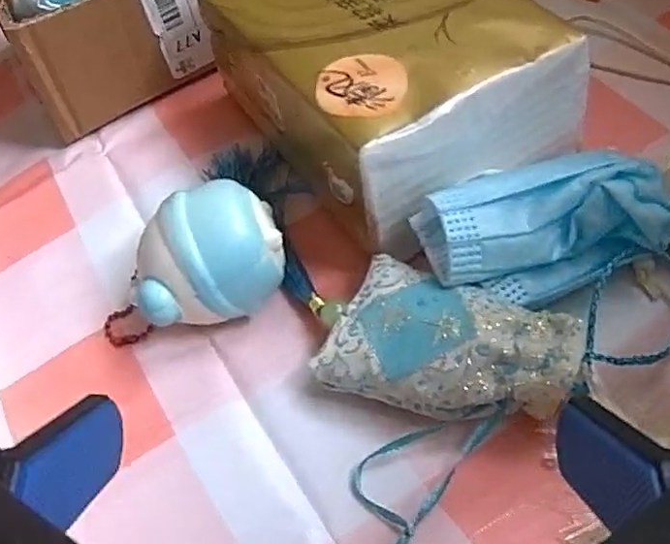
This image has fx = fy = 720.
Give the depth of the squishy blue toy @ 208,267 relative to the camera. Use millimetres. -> Roughly 221 mm.
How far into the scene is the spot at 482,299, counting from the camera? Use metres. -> It's roughly 0.211 m from the lens.
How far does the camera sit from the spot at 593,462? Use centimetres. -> Close to 11.9 cm.
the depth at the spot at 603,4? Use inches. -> I'd say 12.9 in.
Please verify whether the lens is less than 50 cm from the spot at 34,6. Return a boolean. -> true
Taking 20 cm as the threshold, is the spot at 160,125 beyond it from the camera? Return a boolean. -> true
